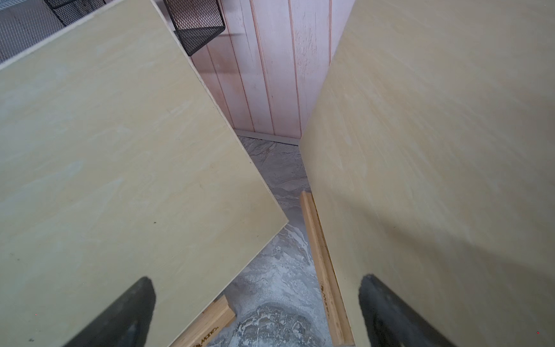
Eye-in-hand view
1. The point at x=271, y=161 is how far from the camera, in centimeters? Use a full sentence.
The z-distance from the camera to the point at x=271, y=161 is 51.4 cm.
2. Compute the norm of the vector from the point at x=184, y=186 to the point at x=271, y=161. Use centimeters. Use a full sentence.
The actual distance between the point at x=184, y=186 and the point at x=271, y=161 is close to 30.8 cm.
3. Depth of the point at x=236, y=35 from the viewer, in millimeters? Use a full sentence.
The point at x=236, y=35 has a depth from the camera of 442 mm.
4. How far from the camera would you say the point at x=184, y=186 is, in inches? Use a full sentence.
From the lens, the point at x=184, y=186 is about 8.7 in away.
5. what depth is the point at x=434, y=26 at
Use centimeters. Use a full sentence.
Along the camera's viewing axis, the point at x=434, y=26 is 17.2 cm out.
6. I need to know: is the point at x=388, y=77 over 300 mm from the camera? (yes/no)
No
